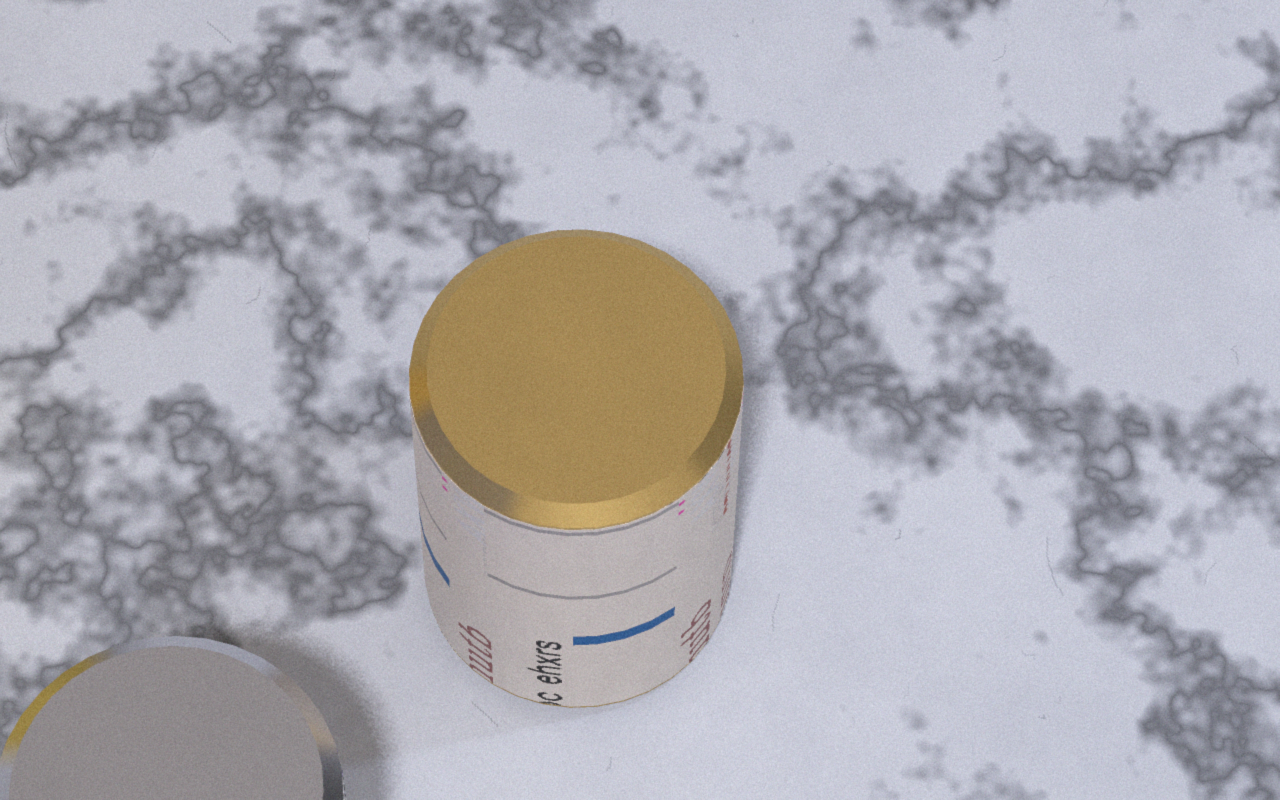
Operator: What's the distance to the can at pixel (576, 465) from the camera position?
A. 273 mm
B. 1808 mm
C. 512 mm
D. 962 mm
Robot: D
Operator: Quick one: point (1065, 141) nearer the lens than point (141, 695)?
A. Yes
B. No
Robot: B
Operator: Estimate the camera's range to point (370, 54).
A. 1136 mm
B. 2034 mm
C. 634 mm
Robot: A
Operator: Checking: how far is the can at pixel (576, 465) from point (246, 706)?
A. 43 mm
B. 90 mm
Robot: B
